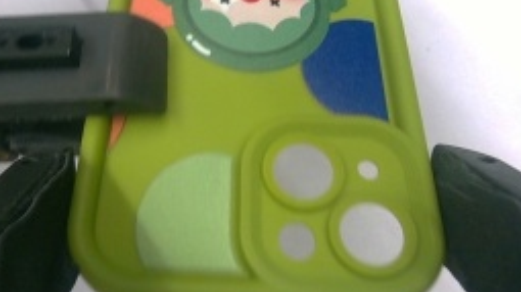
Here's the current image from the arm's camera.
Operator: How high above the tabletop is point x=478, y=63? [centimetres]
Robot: 0.0
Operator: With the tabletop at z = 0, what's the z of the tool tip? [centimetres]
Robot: 8.1
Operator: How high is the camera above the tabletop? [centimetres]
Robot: 19.0
